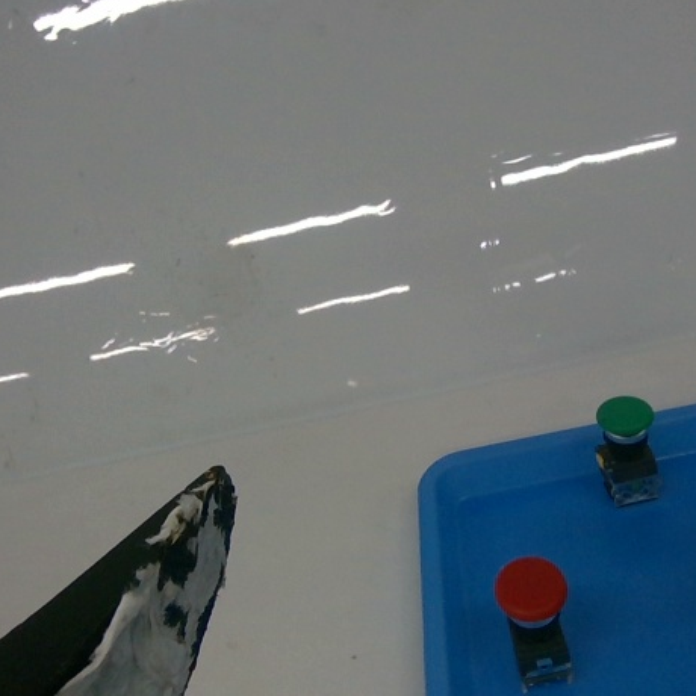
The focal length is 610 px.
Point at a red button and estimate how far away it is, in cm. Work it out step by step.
Position in the image: (531, 583)
Opposite edges: (495, 590), (566, 590)
Size in pixels = 566 - 495 = 71 px
Real size ~ 3.6 cm
Distance = focal length * real size / size in pixels = 610 * 3.6 / 71 = 30.9 cm
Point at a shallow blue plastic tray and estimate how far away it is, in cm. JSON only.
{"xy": [669, 613], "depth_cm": 36.3}
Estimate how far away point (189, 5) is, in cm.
58.6
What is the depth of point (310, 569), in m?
0.458
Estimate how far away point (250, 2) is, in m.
0.585
